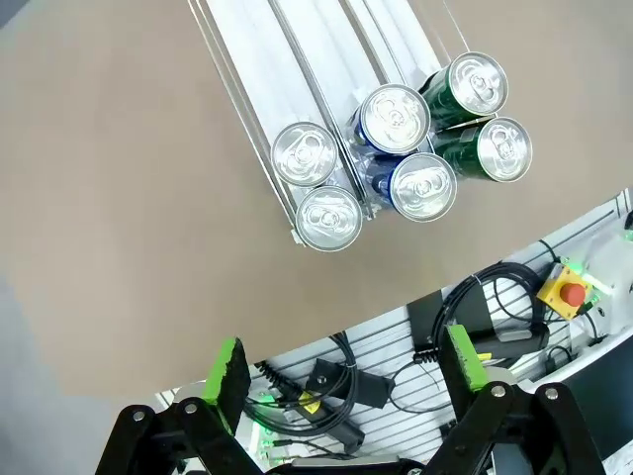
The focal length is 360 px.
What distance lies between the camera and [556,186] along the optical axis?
395 mm

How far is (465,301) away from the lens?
22.73 inches

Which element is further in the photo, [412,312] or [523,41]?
[412,312]

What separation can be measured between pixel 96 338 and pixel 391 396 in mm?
511

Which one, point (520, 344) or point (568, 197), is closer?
point (568, 197)

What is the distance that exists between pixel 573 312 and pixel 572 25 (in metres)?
0.463

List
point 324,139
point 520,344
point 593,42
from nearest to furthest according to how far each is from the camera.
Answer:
point 324,139 → point 593,42 → point 520,344

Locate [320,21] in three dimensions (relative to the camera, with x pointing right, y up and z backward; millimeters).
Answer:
(-2, 263, -345)

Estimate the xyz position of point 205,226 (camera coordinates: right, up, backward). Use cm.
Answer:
(-14.0, 3.3, -40.7)

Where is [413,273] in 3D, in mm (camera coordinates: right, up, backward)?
(110, -24, -423)

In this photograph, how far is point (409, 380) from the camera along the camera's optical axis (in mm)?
623

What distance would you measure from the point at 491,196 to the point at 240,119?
1.017 ft

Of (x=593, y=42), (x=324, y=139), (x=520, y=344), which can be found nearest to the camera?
(x=324, y=139)

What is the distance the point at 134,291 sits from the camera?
0.428 metres

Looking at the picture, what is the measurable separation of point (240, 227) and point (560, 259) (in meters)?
0.568

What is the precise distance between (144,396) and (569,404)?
0.546 meters

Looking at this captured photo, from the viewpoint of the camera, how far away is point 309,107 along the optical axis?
1.209 feet

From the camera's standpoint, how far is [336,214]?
0.908 ft

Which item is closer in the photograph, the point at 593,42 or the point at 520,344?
the point at 593,42

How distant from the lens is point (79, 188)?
39.3 cm

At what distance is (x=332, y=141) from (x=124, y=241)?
31.0cm

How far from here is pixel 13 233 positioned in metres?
0.405

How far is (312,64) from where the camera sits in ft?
1.173
